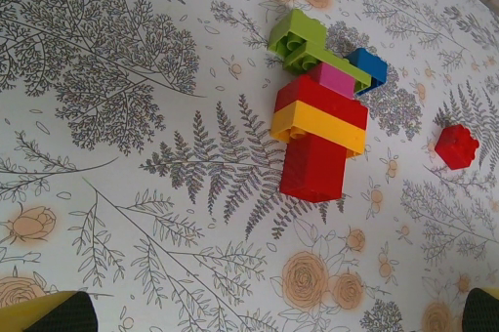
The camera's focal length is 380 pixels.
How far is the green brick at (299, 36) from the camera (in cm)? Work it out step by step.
Physical size ≈ 3.1 cm
Endpoints: (289, 54), (310, 18)
Size in pixels = √((310 − 289)² + (54 − 18)²) = 42 px
Distance = focal length × physical size ÷ size in pixels = 380 × 3.1 ÷ 42 = 28.0 cm
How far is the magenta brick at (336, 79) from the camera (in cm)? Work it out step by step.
Physical size ≈ 3.5 cm
Endpoints: (312, 68), (353, 88)
Size in pixels = √((353 − 312)² + (88 − 68)²) = 46 px
Distance = focal length × physical size ÷ size in pixels = 380 × 3.5 ÷ 46 = 28.9 cm
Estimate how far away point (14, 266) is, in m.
0.190
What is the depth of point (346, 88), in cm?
28.2
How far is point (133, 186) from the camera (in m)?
0.225
